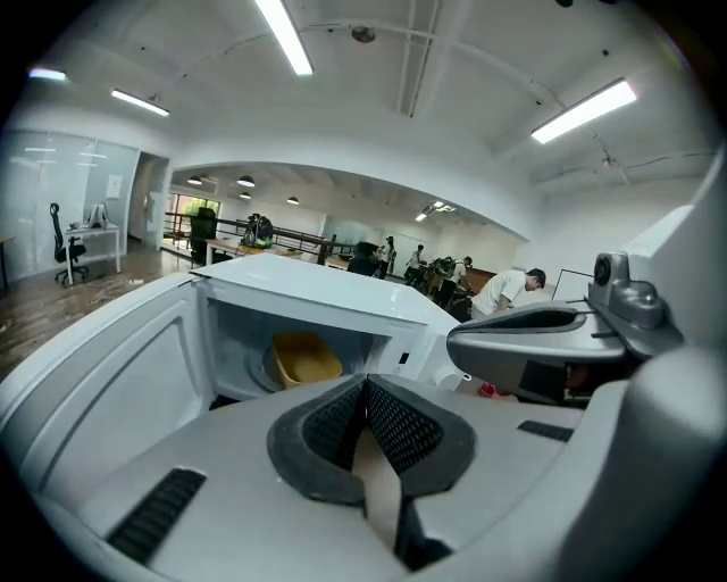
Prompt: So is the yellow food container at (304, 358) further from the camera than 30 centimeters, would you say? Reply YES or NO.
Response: YES

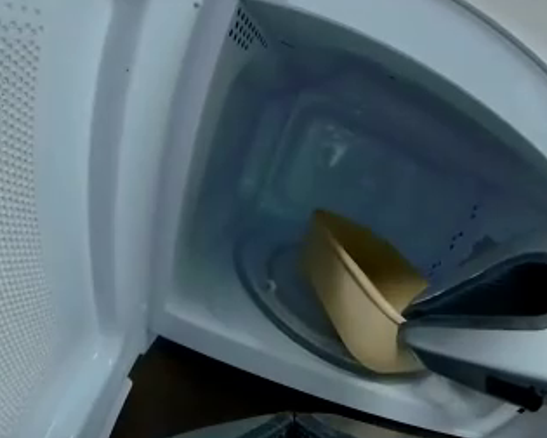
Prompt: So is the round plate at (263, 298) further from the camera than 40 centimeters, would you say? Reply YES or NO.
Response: NO

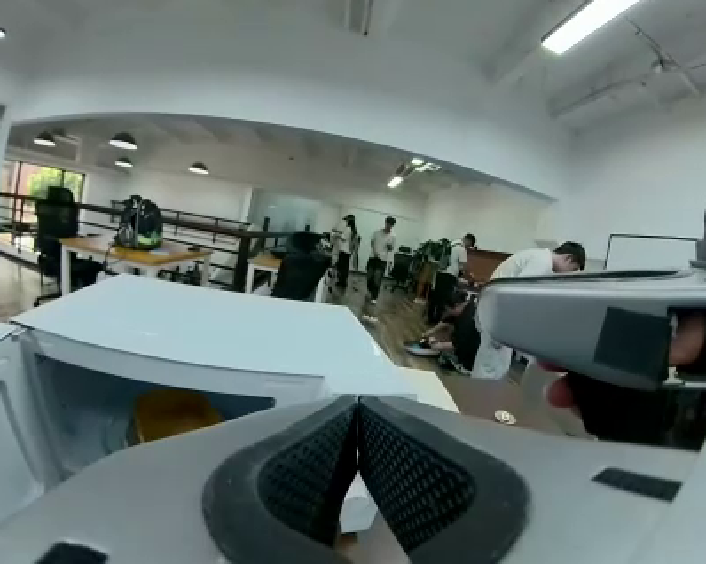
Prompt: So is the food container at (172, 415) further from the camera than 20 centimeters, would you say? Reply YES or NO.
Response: YES

